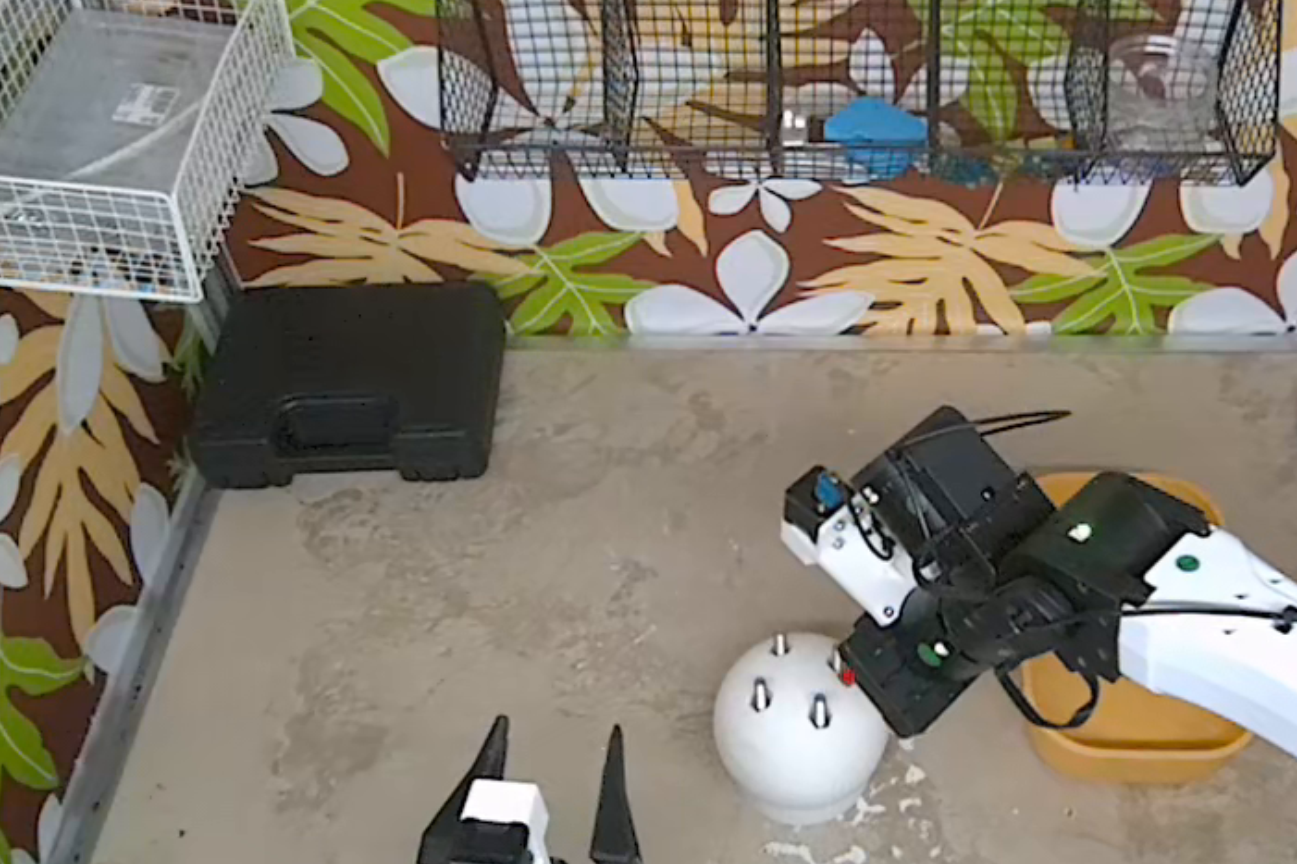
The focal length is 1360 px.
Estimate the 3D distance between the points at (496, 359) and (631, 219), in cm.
17.5
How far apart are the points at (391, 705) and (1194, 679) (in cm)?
65.5
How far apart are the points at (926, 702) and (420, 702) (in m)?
0.445
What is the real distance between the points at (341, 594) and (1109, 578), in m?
0.702
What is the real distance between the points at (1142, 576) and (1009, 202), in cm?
64.6
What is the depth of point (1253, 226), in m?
1.175
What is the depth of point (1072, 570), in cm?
58.0
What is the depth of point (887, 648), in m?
0.736
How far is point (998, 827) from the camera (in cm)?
94.2
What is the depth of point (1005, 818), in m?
0.946
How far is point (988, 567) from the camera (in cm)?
63.1
